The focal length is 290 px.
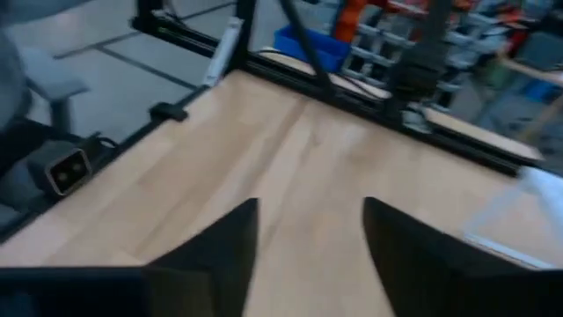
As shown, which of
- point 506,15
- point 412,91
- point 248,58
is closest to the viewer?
point 412,91

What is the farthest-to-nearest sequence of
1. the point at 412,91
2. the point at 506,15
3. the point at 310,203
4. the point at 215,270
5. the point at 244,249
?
1. the point at 506,15
2. the point at 412,91
3. the point at 310,203
4. the point at 244,249
5. the point at 215,270

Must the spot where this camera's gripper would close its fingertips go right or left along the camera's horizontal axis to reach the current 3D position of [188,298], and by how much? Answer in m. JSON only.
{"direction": "left", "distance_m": 0.026}

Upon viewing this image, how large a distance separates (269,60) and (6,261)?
563mm

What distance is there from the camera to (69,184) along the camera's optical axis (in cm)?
31.4

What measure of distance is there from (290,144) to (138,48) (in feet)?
7.226

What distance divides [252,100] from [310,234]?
12.04 inches

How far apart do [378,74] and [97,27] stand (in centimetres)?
224.7

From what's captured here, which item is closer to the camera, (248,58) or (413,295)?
(413,295)

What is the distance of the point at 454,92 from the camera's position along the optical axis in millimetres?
1985

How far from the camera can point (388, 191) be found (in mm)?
455

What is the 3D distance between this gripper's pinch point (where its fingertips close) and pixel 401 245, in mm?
39

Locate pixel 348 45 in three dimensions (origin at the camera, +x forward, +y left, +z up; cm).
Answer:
(212.0, -49.9, 85.1)

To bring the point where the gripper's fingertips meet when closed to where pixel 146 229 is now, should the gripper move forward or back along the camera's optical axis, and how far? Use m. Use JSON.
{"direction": "forward", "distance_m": 0.204}

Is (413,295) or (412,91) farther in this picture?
(412,91)

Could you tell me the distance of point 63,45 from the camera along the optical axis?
1.942 metres

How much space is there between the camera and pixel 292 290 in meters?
0.302

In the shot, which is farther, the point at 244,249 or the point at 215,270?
the point at 244,249

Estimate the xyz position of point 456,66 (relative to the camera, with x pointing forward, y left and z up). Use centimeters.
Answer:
(188.4, -116.3, 61.9)

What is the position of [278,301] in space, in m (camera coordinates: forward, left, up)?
(0.289, 0.004, -0.145)

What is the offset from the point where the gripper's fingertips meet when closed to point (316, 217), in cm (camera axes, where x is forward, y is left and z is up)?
(27.2, -3.5, -5.9)

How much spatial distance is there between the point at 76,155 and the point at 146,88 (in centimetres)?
171.2

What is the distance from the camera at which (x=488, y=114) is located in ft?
7.278

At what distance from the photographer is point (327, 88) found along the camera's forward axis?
603mm

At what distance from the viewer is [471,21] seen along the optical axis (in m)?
1.728

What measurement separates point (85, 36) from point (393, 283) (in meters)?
2.699

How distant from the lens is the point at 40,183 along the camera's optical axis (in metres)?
0.286
